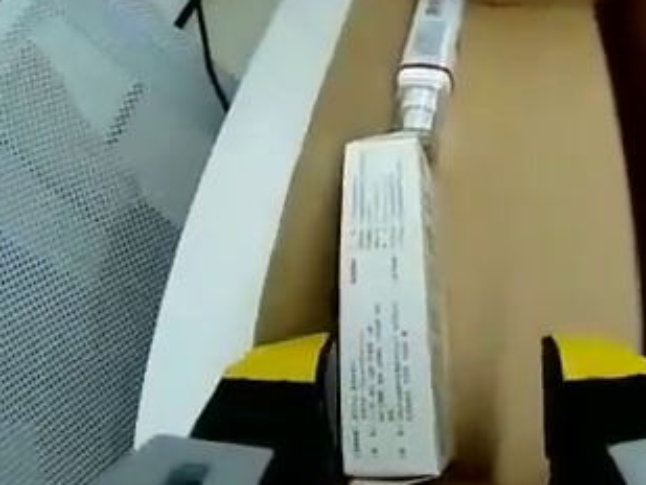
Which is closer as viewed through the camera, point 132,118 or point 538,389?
point 538,389

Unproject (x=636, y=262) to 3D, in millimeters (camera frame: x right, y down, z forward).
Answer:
(137, 15, 161)

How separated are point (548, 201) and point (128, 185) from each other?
9.63 inches

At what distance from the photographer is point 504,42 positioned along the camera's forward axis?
23.0 centimetres

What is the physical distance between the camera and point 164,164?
28.0 centimetres

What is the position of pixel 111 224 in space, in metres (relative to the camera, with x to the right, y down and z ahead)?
(-0.135, -0.004, 0.258)

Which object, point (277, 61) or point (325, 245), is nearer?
point (325, 245)

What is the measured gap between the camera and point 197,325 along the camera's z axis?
0.230 metres

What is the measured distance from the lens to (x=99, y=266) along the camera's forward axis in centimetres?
25.2

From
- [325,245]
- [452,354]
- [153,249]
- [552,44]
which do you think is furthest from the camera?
[153,249]

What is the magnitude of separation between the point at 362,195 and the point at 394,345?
5.3 cm

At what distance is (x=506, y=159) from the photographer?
0.665 feet

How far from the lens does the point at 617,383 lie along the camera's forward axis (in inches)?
3.09

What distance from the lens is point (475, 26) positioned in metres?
0.243

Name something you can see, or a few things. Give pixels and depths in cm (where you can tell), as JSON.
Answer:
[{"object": "white carton", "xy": [391, 306], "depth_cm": 13.3}, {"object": "clear bottle", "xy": [429, 44]}]

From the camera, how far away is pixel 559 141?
0.196 meters

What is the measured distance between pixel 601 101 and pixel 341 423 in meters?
0.206

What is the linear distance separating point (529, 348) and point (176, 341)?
0.177m
